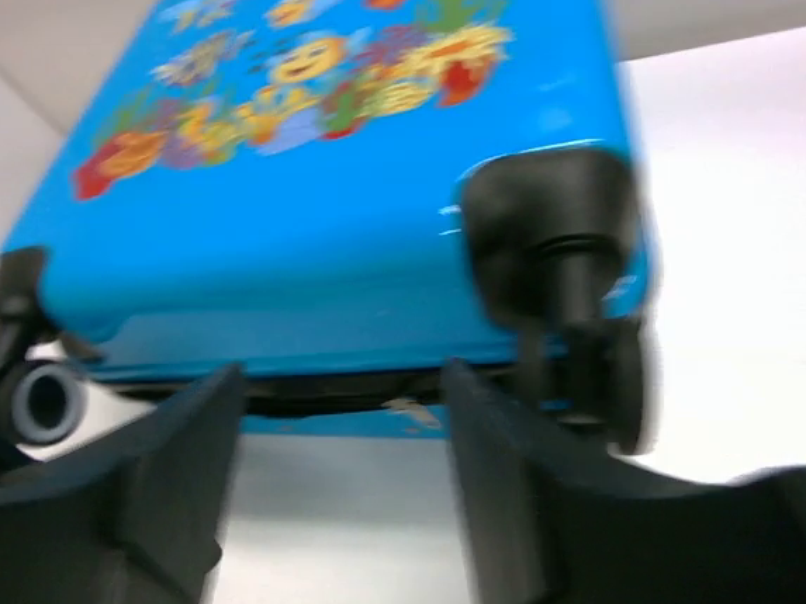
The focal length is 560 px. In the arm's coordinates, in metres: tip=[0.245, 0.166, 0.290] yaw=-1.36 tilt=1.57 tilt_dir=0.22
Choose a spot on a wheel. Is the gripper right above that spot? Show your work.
Wheel: at (40, 398)
Spot straight below the gripper: (395, 438)
Error right in the picture ~ -0.234 m
Error up in the picture ~ 0.085 m
Picture right, in the arm's axes = (cos(yaw), sin(yaw)) = (cos(-1.36), sin(-1.36)) = (0.209, -0.978)
Picture up, in the arm's axes = (-sin(yaw), cos(yaw)) = (0.978, 0.209)
Move = error right * picture right + error up * picture up = -0.234 * (0.209, -0.978) + 0.085 * (0.978, 0.209) = (0.034, 0.247) m
Target = tip + move = (0.245, 0.166) + (0.034, 0.247) = (0.279, 0.413) m
Length of the move = sqrt(0.034**2 + 0.247**2) = 0.249 m
Lined up (within 0.02 m)? 0.249 >= 0.02, so no
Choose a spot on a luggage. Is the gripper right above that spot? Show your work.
Luggage: at (252, 204)
Spot straight below the gripper: (395, 438)
Error right in the picture ~ -0.066 m
Error up in the picture ~ 0.132 m
Picture right, in the arm's axes = (cos(yaw), sin(yaw)) = (cos(-1.36), sin(-1.36)) = (0.209, -0.978)
Picture up, in the arm's axes = (-sin(yaw), cos(yaw)) = (0.978, 0.209)
Move = error right * picture right + error up * picture up = -0.066 * (0.209, -0.978) + 0.132 * (0.978, 0.209) = (0.115, 0.092) m
Target = tip + move = (0.245, 0.166) + (0.115, 0.092) = (0.360, 0.258) m
Length of the move = sqrt(0.115**2 + 0.092**2) = 0.147 m
Lined up (within 0.02 m)? 0.147 >= 0.02, so no
